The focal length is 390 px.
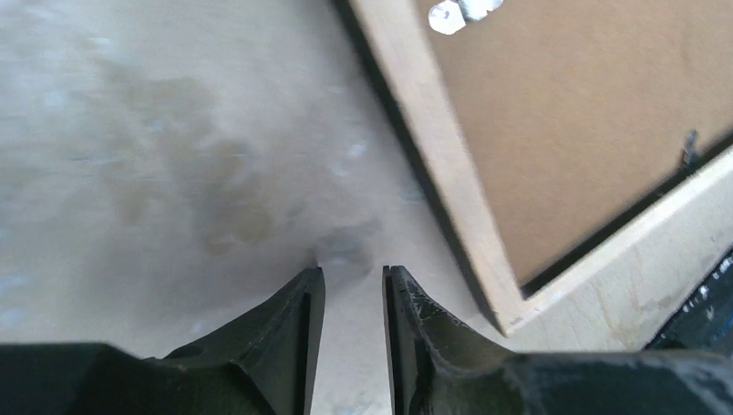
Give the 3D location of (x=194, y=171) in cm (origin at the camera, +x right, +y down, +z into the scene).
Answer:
(-5.3, -1.1, 12.2)

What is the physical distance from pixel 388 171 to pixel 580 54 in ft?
0.29

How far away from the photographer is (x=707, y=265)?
26.3 centimetres

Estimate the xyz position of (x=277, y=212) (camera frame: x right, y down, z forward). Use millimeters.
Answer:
(-31, 2, 137)

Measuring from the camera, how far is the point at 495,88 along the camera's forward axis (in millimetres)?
142

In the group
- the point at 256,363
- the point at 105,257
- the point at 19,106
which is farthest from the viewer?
the point at 105,257

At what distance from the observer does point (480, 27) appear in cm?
13.0

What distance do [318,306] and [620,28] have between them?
15.5 cm

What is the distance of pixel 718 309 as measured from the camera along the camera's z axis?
28.7 centimetres

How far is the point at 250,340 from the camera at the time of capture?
7.9 centimetres

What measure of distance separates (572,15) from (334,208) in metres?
0.11

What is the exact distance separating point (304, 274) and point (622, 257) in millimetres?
192

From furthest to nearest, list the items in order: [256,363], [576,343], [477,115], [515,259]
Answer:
[576,343] > [515,259] > [477,115] > [256,363]

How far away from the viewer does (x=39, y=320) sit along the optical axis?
12.3 cm

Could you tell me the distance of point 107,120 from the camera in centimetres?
10.9

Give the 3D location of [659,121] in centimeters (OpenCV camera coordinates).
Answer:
(13.7, -4.0, 17.8)

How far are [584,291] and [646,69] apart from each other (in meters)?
0.12

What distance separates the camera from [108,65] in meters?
0.10

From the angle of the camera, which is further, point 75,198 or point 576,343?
point 576,343

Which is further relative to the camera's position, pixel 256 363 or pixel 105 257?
pixel 105 257

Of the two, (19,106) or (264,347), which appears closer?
(264,347)

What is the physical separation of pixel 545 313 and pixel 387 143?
14.5 cm

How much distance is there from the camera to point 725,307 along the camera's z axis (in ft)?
0.95
